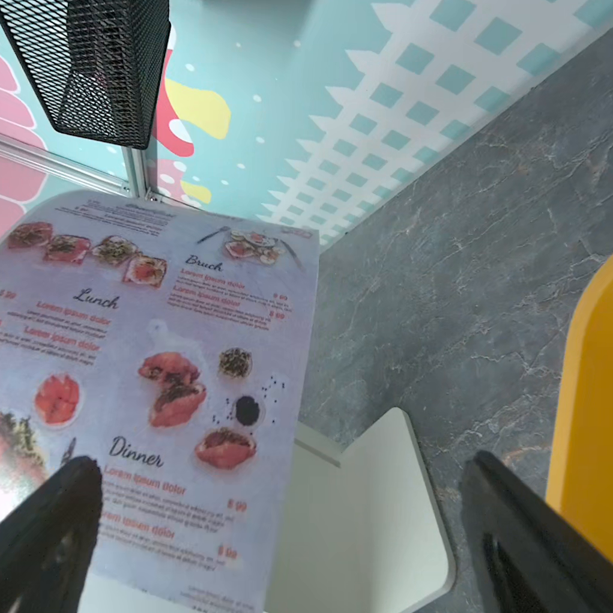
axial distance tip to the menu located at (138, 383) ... 42 mm
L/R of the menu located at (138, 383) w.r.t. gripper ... Left
